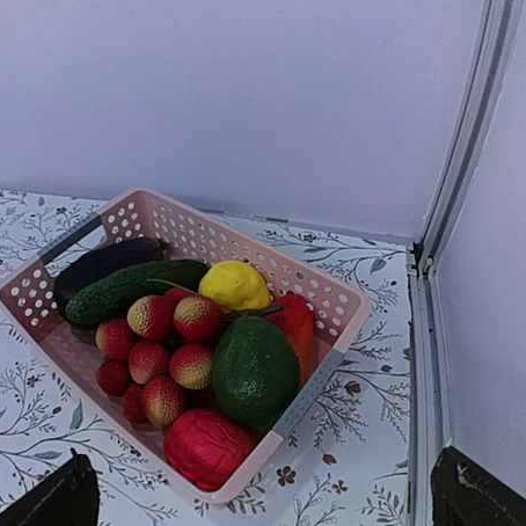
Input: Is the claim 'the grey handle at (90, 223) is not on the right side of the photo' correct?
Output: yes
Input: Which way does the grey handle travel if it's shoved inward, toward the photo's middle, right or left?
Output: right
